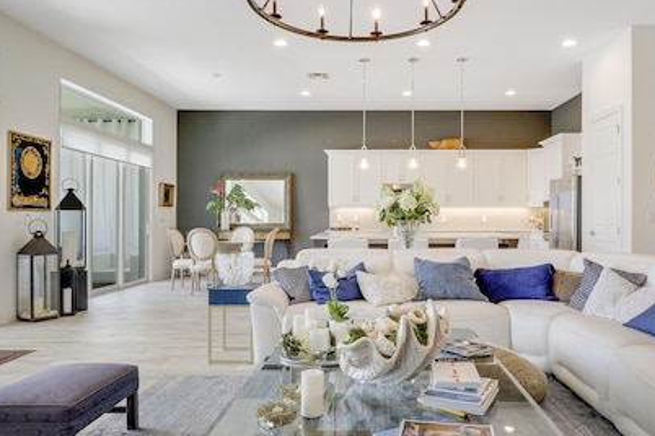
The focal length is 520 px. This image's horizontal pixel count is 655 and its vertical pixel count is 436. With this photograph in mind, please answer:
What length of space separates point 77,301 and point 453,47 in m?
5.38

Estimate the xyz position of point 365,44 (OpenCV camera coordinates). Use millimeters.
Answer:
(461, -2007, 6065)

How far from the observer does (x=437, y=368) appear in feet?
6.79

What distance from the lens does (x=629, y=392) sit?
2301mm

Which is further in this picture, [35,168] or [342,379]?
[35,168]

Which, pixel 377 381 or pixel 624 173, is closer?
pixel 377 381

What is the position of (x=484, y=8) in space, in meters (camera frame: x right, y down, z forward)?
(1.52, -2.00, 4.94)

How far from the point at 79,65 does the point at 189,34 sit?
1.97 metres

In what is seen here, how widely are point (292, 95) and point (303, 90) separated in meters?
0.40

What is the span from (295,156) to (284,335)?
746cm

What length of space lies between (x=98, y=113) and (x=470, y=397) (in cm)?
802

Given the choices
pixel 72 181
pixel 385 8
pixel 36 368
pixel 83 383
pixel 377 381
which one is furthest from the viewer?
pixel 72 181

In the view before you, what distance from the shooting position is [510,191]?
8848mm

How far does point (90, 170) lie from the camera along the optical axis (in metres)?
7.75

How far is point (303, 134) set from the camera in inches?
383

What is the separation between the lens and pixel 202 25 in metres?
5.59

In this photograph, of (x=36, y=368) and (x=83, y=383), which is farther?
(x=36, y=368)

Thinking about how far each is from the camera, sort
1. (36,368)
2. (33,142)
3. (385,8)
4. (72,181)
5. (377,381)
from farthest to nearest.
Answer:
1. (72,181)
2. (33,142)
3. (385,8)
4. (36,368)
5. (377,381)

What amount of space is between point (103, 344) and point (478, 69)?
552cm

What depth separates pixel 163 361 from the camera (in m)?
4.14

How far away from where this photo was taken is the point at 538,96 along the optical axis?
8.31 m

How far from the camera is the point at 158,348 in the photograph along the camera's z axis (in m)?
4.56

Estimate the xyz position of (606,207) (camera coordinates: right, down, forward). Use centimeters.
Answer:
(314, -12, 561)
